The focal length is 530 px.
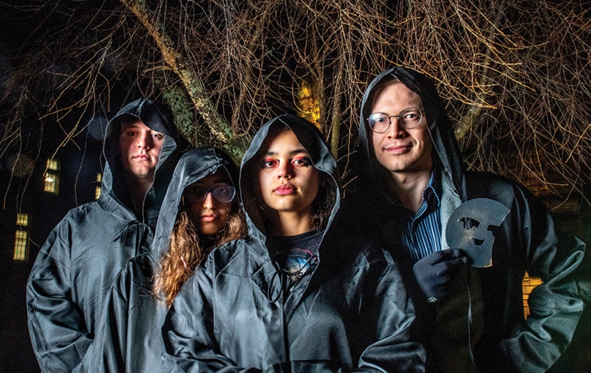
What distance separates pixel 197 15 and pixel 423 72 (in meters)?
2.00

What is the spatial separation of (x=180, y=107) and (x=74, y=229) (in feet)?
3.92

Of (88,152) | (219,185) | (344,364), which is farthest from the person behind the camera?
(88,152)

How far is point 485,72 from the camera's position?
127 inches

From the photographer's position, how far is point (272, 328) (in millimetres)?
2305

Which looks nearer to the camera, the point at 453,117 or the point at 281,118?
the point at 281,118

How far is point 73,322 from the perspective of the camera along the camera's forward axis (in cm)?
310

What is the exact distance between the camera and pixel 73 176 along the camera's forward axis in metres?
4.52

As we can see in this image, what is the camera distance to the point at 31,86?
4.03 m

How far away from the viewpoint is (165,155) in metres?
3.28

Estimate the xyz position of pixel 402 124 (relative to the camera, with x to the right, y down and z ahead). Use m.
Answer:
(0.53, -0.31, 2.67)

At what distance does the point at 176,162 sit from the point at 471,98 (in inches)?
75.8

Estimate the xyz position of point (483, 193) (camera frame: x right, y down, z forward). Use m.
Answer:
(0.94, 0.03, 2.68)

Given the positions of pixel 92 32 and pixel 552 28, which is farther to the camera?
pixel 92 32

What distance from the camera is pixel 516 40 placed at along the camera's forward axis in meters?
3.13

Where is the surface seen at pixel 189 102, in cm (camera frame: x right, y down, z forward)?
(-80, -63, 402)

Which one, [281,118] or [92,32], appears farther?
[92,32]

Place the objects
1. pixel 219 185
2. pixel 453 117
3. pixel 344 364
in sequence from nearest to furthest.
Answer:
pixel 344 364
pixel 219 185
pixel 453 117

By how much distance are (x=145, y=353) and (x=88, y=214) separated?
3.38 ft

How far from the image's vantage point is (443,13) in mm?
3199

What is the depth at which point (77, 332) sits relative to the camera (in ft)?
10.0

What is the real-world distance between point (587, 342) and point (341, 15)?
2156 mm

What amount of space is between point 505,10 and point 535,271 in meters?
1.60
